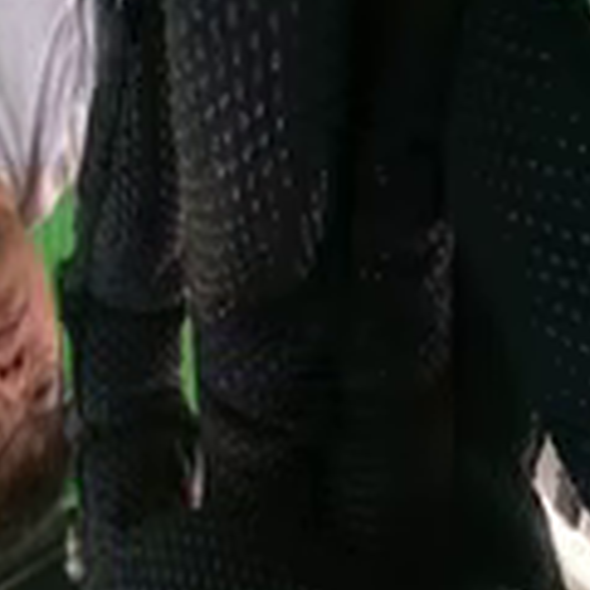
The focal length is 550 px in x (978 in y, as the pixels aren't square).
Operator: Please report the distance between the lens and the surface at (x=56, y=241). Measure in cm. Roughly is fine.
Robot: Somewhere near 121 cm.
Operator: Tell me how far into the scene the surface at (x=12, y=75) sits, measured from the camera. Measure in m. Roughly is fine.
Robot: Looks like 0.60 m.
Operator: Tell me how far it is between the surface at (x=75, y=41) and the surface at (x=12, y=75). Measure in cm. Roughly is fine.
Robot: About 7 cm apart.
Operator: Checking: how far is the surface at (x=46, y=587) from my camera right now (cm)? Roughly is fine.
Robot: About 235 cm from the camera.
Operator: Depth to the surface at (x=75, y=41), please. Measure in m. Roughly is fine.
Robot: The camera is 0.63 m from the surface at (x=75, y=41).
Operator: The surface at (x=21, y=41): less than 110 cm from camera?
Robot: Yes
